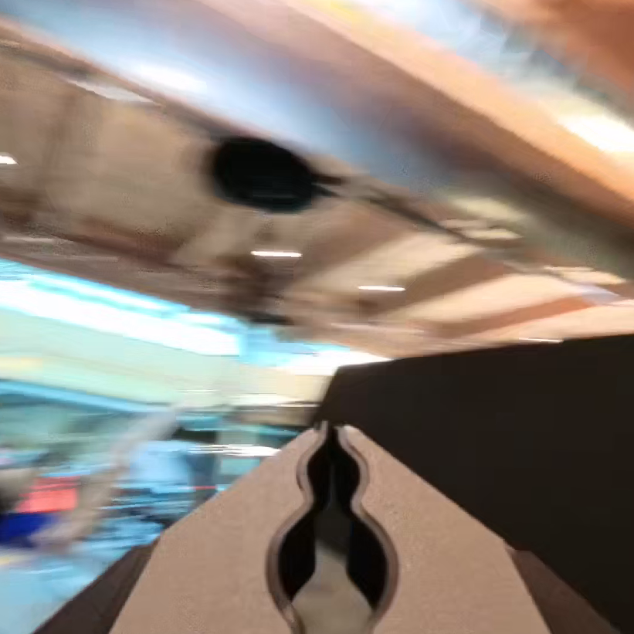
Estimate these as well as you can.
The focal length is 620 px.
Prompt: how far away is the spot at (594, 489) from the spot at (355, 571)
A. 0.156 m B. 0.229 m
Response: B. 0.229 m

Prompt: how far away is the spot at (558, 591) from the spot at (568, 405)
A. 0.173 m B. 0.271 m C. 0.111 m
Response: B. 0.271 m

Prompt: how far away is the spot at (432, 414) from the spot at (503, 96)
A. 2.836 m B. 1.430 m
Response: A. 2.836 m

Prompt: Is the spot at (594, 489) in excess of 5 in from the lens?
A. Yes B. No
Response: A. Yes

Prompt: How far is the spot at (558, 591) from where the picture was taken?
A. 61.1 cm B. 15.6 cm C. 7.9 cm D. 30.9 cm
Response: C. 7.9 cm

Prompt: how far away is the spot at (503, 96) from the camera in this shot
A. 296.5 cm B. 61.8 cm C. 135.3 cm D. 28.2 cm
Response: A. 296.5 cm

